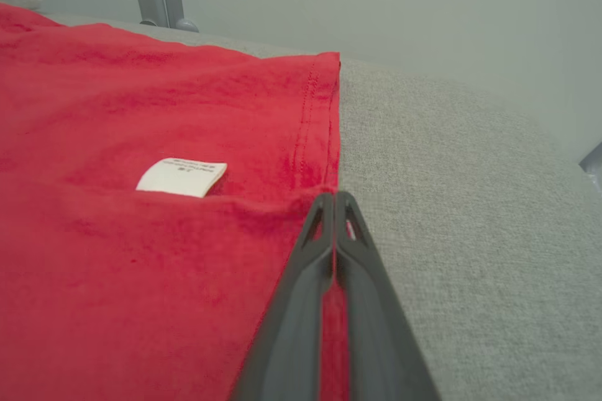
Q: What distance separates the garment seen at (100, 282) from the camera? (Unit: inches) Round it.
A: Around 4 in
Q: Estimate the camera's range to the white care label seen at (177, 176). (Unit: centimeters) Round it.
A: Around 13 cm
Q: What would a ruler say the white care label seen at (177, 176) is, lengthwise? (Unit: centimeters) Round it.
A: Around 3 cm
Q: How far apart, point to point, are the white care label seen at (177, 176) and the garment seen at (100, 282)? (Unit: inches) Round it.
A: Around 2 in
